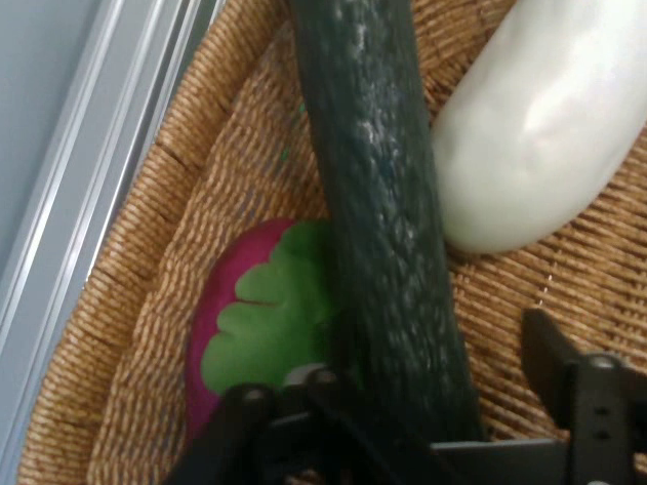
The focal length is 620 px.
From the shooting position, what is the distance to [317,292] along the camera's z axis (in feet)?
0.694

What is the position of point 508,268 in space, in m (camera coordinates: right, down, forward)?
(0.071, 0.010, 0.238)

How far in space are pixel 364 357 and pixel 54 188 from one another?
269 mm

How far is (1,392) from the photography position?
354 millimetres

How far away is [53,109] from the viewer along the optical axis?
39.8 centimetres

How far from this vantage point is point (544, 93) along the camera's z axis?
195 mm

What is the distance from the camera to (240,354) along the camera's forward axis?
20.7cm

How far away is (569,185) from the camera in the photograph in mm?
200

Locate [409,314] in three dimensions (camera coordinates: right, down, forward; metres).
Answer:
(0.026, 0.021, 0.184)

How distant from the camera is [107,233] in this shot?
1.195 ft

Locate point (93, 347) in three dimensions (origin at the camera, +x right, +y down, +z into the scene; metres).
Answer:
(-0.076, 0.035, 0.206)

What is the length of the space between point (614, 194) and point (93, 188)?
11.18 inches

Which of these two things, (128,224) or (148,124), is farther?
(148,124)

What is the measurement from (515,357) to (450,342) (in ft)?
0.171

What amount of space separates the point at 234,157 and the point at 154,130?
0.156 meters

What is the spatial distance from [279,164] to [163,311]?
0.073m

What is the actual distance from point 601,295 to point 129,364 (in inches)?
6.73

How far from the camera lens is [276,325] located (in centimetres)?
20.8

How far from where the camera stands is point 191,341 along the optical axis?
21.6cm

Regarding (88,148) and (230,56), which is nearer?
(230,56)
